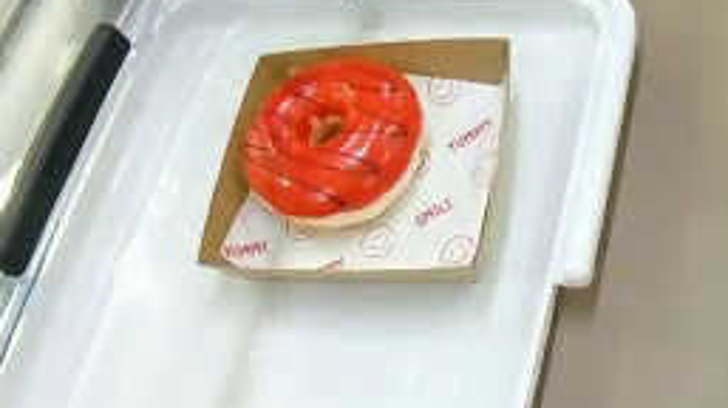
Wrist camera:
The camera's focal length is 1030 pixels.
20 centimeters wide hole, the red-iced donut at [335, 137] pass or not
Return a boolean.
true
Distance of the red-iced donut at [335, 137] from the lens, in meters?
0.500 meters from the camera.
